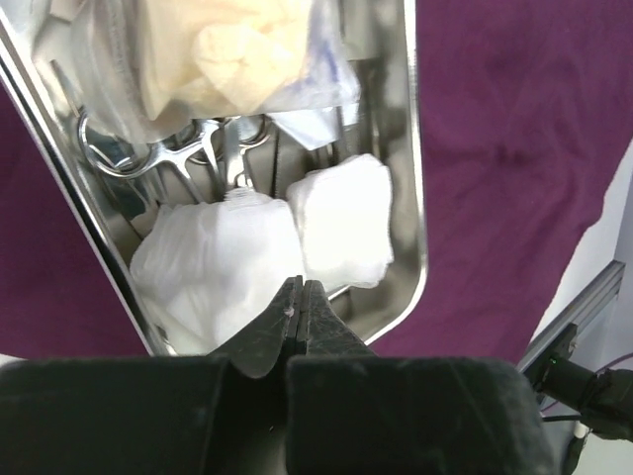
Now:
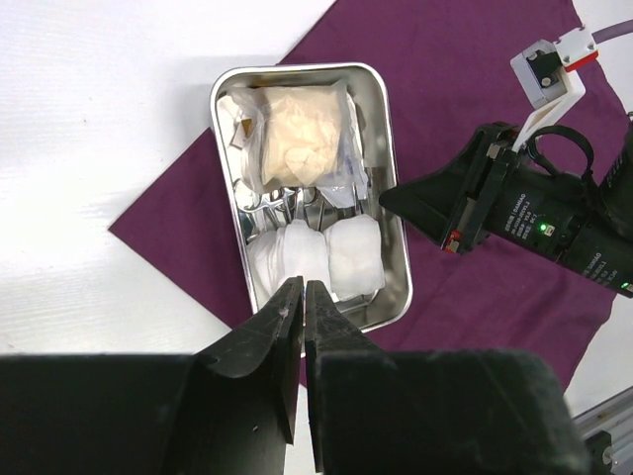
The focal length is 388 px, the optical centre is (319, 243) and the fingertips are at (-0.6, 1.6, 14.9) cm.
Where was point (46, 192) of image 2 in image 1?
out of view
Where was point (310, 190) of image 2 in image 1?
[251, 119]
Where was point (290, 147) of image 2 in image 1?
[202, 25]
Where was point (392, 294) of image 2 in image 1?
[393, 275]
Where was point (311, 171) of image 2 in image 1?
[257, 82]
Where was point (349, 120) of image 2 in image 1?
out of view
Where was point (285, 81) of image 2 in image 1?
out of view
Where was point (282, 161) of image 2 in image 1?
[188, 62]
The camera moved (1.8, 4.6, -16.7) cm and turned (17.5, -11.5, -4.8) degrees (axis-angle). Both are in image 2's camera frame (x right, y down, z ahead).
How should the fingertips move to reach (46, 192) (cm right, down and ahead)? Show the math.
Match in image 1: out of view, so can't triangulate
Estimated depth ≈ 28.0 cm
Right of the camera ≈ -19.9 cm
Down from the camera ≈ -3.7 cm
Offset = (right, down, depth) - fingertips = (-19.9, -3.7, 28.0) - (-0.6, 1.6, 14.9) = (-19.3, -5.3, 13.1) cm
Between the fingers? no
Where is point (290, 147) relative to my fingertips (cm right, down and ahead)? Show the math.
Match in image 1: (202, 25)
Lens distortion: small, but the parallax is too slight for a reliable depth
Estimated depth ≈ 31.8 cm
Right of the camera = (x - centre x) · depth / focal length = (290 - 319) · 31.8 / 388 = -2.4 cm
Down from the camera = (y - centre y) · depth / focal length = (147 - 243) · 31.8 / 388 = -7.9 cm
Offset = (right, down, depth) - fingertips = (-2.4, -7.9, 31.8) - (-0.6, 1.6, 14.9) = (-1.8, -9.5, 16.9) cm
Between the fingers? no
